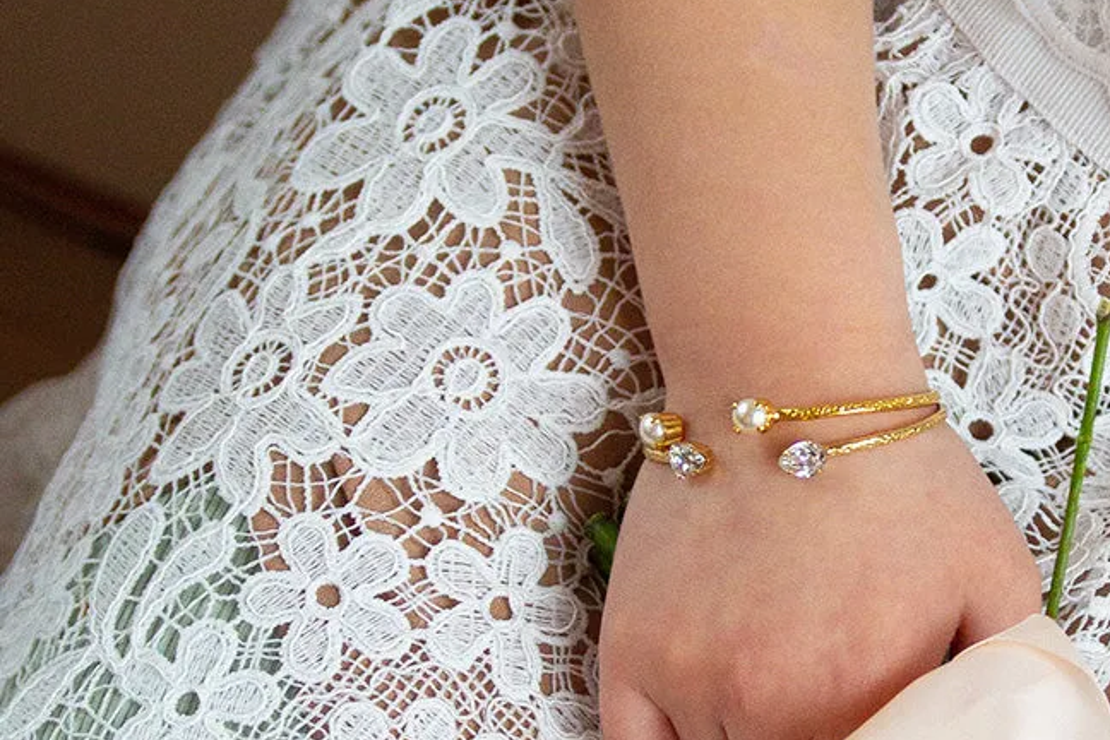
The straight-line distance between the green flower stem @ [1083, 449] and the gold bracelet @ [816, 413] is 4 cm.
The green flower stem @ [1083, 449] has a depth from the camera of 38 cm.
